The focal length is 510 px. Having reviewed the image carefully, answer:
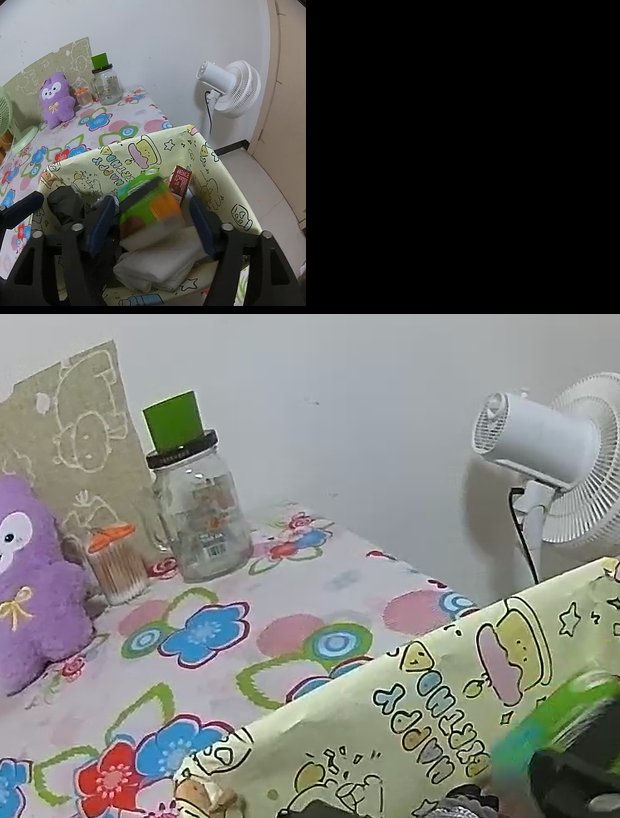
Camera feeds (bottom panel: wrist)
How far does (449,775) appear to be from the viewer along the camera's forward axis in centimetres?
18.4

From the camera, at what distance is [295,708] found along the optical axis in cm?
15.7

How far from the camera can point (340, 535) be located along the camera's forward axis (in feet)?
1.75

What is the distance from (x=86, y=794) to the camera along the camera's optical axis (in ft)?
0.96

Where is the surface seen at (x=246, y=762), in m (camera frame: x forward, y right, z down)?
(0.151, -0.022, 0.059)

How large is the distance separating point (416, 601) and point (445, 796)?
207 millimetres

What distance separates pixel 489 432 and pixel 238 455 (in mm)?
318

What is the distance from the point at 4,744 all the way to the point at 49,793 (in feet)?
0.38

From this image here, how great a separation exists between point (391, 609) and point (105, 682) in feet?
0.81

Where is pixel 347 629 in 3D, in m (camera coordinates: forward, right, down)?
(0.370, 0.027, 0.046)

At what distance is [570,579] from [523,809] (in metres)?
0.10

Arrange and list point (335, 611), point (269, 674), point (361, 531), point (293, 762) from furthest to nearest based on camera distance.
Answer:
1. point (361, 531)
2. point (335, 611)
3. point (269, 674)
4. point (293, 762)

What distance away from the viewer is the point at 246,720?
0.31m

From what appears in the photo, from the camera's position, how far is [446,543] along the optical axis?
81.1 cm

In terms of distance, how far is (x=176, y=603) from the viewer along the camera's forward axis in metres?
0.49

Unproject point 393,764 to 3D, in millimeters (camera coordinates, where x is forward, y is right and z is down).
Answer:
(172, 29, 71)

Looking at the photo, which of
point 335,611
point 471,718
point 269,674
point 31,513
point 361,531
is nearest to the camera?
point 471,718

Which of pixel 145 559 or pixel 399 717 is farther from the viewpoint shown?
pixel 145 559

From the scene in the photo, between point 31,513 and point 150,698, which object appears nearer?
point 150,698

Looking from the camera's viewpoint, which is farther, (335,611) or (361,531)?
(361,531)

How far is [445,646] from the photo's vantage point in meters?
0.17

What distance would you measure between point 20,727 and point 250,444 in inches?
16.30

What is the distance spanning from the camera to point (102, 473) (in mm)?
574
